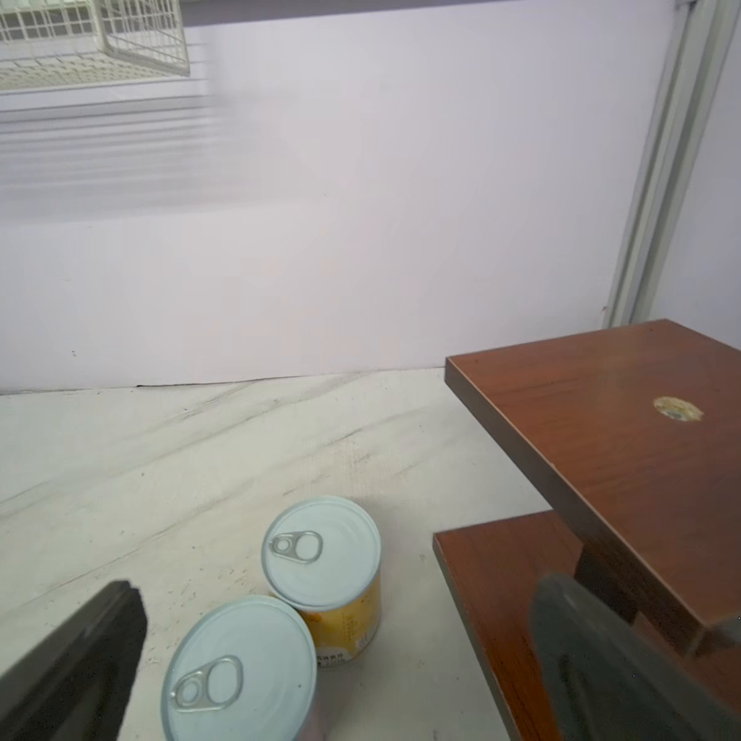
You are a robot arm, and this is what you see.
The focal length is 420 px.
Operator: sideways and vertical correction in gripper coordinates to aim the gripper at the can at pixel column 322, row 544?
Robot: left 0.3 inches, then down 4.9 inches
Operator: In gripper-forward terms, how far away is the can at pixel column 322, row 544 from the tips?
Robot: 4.9 inches
